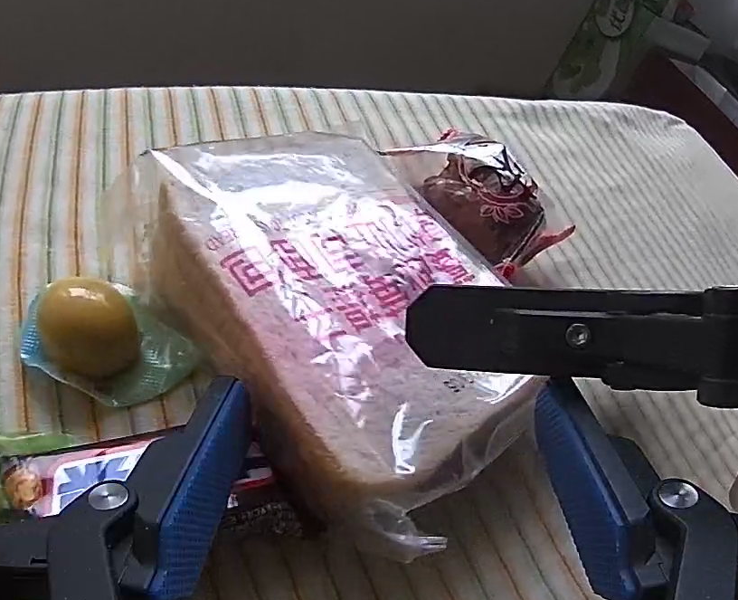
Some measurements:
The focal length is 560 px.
3.1 inches: is point x=523, y=548 farther than that from the camera? Answer yes or no. -> Yes.
How much distance separates the camera from point x=406, y=401? Tell me briefly. -> The distance from the camera to point x=406, y=401 is 4.7 inches.
How far is point x=523, y=548 to point x=329, y=223? Tell me briefly. -> The real-world distance between point x=523, y=548 and point x=329, y=223 is approximately 4.2 inches.
In this picture, how far from the camera is point x=26, y=84? Tell me briefly. -> The distance from the camera to point x=26, y=84 is 20.3 inches.
Which one is deeper in the image, point x=646, y=176 or point x=402, y=481? Tell me briefly. -> In this photo, of point x=402, y=481 and point x=646, y=176, the more distant one is point x=646, y=176.
the depth at point x=329, y=223? Tell me briefly. -> The estimated depth of point x=329, y=223 from the camera is 5.6 inches.
Please verify whether the lens is less than 1.1 inches from point x=694, y=532. Answer yes or no. -> No.
